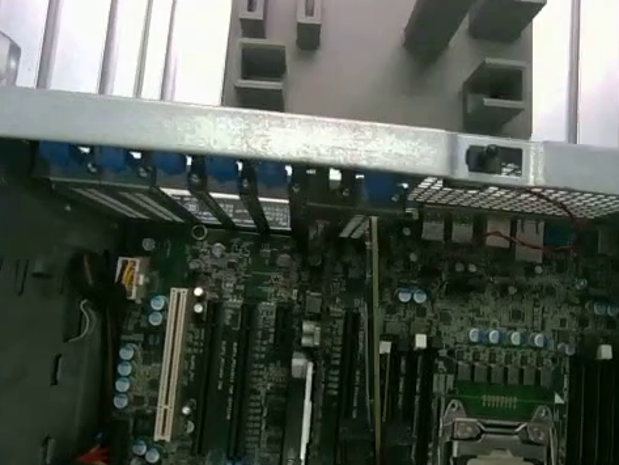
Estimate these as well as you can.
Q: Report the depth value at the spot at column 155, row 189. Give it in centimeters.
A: 21.6 cm
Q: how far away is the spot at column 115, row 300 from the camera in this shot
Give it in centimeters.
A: 26.4 cm
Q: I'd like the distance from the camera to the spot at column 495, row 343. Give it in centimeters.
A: 31.3 cm
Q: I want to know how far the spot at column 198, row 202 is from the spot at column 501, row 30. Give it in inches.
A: 9.5 in
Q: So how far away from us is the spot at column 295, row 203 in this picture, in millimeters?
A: 220 mm
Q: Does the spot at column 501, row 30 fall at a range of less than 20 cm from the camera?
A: no
